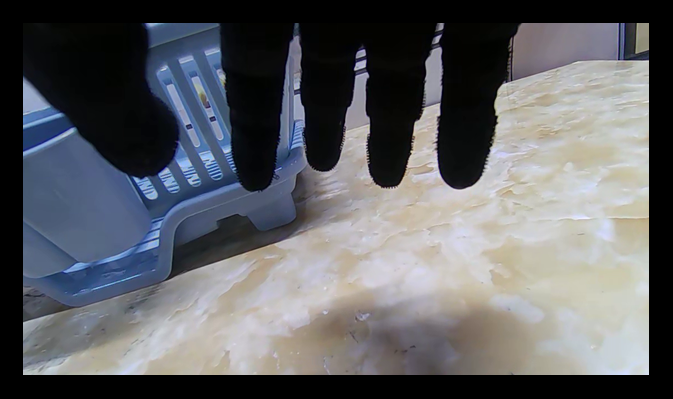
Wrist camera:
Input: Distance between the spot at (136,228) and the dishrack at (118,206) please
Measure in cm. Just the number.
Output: 2.5
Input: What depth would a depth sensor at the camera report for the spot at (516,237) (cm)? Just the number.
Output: 21.9
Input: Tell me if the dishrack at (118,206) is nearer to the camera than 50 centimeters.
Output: yes
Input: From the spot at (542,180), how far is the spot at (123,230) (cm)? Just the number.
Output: 35.7
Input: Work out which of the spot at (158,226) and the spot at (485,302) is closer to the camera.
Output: spot at (485,302)
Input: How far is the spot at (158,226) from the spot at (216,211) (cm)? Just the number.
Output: 5.3
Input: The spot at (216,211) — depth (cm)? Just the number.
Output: 27.9
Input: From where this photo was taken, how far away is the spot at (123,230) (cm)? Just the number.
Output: 23.5
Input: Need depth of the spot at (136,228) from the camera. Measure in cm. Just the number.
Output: 24.3
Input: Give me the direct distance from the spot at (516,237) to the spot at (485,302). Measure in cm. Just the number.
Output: 6.6
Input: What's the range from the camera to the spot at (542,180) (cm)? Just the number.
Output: 27.6
